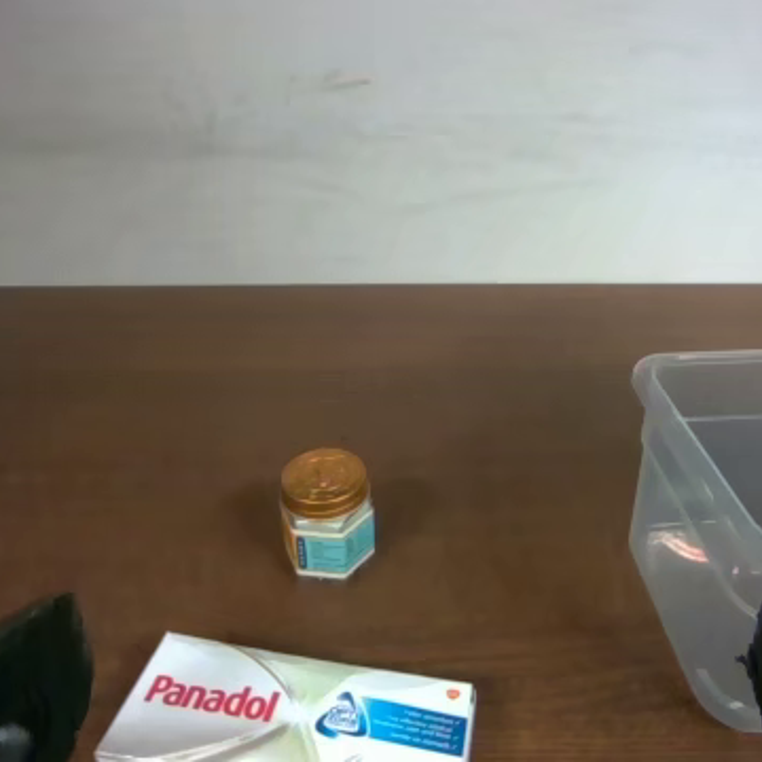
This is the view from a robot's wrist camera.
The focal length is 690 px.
Operator: Measured side to side, is the jar @ (324, 479) larger than 2 centimetres? (Y/N)
Robot: Y.
Operator: Longest visible extent of the jar @ (324, 479), in cm?
Robot: Approximately 6.0 centimetres.
Operator: How distant is the box @ (229, 701) from the jar @ (324, 479), in cm?
Robot: Approximately 10.0 centimetres.
